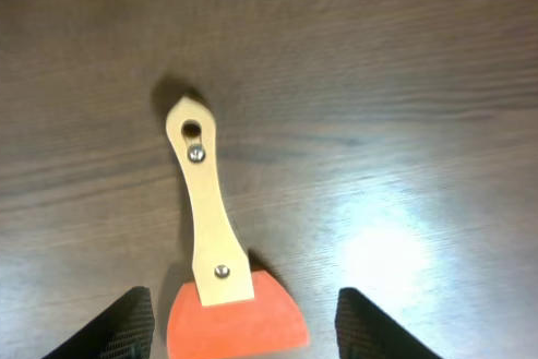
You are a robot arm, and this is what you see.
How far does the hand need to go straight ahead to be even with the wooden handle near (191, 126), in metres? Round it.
Roughly 0.11 m.

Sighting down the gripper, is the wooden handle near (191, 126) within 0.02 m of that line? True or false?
False.

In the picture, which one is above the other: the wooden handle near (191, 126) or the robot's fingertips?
The wooden handle near (191, 126).

